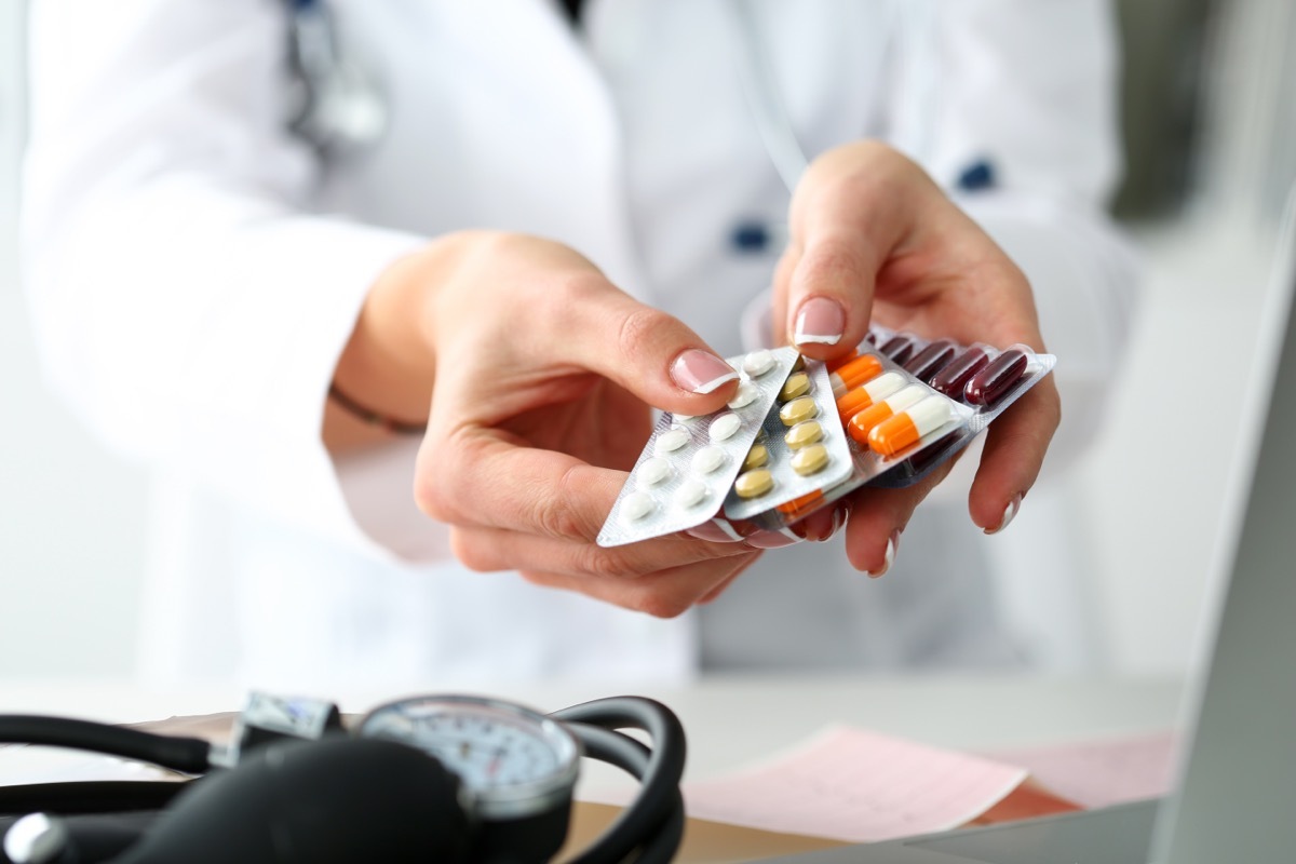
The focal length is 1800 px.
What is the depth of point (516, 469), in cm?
47.6
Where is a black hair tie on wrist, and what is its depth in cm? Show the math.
Position in the image: (375, 415)
Opposite edges: (328, 394), (420, 434)
Size in the image = sqrt((420 - 328)**2 + (434 - 394)**2) = 100 px
Real size ~ 3.6 cm
Depth = focal length * real size / size in the image = 1800 * 3.6 / 100 = 64.8 cm
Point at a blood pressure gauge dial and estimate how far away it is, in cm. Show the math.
Position in the image: (487, 751)
Opposite edges: (376, 709), (572, 786)
Size in the image = sqrt((572 - 376)**2 + (786 - 709)**2) = 211 px
Real size ~ 4.5 cm
Depth = focal length * real size / size in the image = 1800 * 4.5 / 211 = 38.4 cm
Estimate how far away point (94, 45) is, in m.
0.723
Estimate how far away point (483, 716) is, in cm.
39.1
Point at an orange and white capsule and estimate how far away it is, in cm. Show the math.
Position in the image: (909, 426)
Opposite edges: (869, 447), (948, 403)
Size in the image = sqrt((948 - 869)**2 + (447 - 403)**2) = 90 px
Real size ~ 2.1 cm
Depth = focal length * real size / size in the image = 1800 * 2.1 / 90 = 42.0 cm
